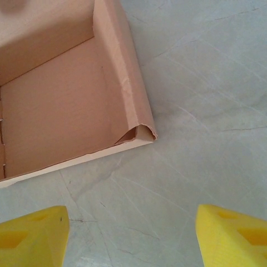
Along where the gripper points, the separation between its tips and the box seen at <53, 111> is 113 mm.
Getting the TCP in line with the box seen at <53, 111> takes 68 mm to the left and 5 mm up.
